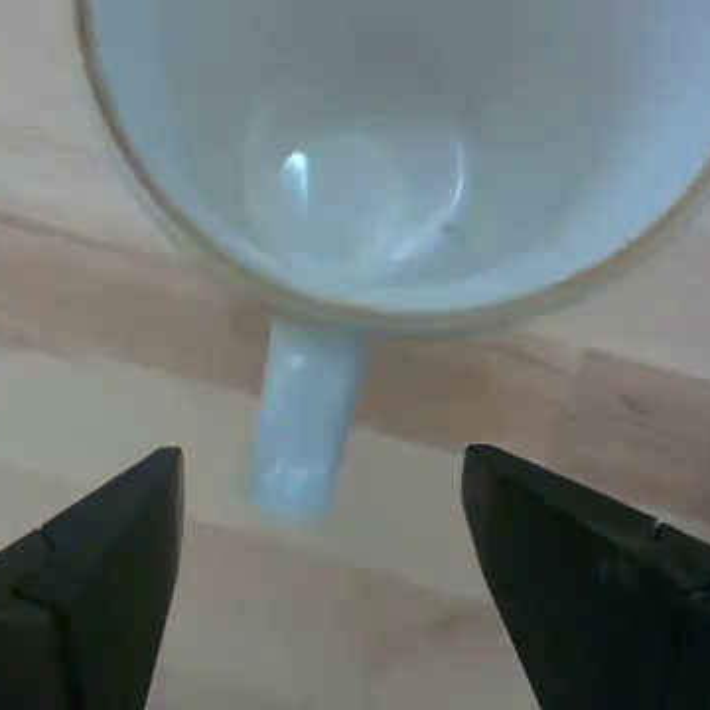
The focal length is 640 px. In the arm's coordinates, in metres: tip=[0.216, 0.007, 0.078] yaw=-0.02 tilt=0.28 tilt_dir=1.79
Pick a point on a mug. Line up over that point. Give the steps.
Mug: at (421, 160)
Going straight down, the gripper lands at: (317, 389)
Offset right in the picture ≈ 0.032 m
Offset up in the picture ≈ 0.072 m
Picture right, in the arm's axes = (cos(yaw), sin(yaw)) = (cos(-0.02), sin(-0.02)) = (1.000, -0.020)
Picture up, in the arm's axes = (-sin(yaw), cos(yaw)) = (0.020, 1.000)
Move = offset right * picture right + offset up * picture up = 0.032 * (1.000, -0.020) + 0.072 * (0.020, 1.000) = (0.033, 0.071) m
Target = tip + move = (0.216, 0.007) + (0.033, 0.071) = (0.249, 0.078) m
Length of the move = sqrt(0.033^2 + 0.071^2) = 0.078 m
Lined up before the move (within 0.02 m)? 0.078 >= 0.02, so no
